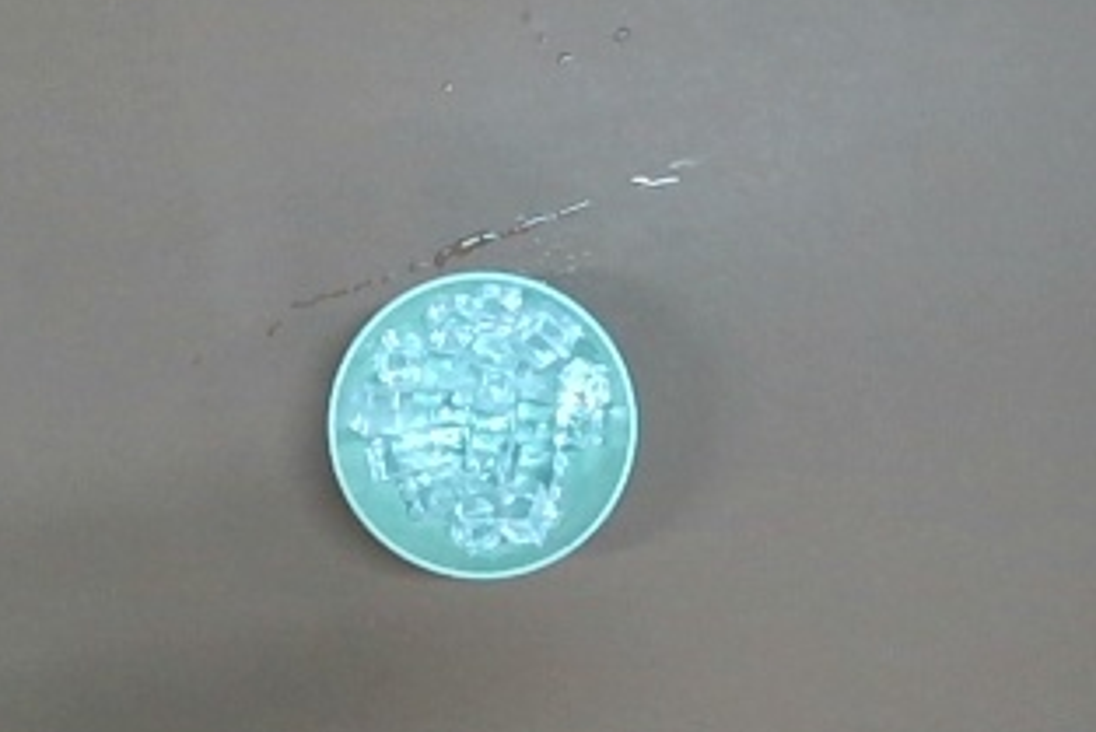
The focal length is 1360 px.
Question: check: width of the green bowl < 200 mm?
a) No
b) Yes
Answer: b) Yes

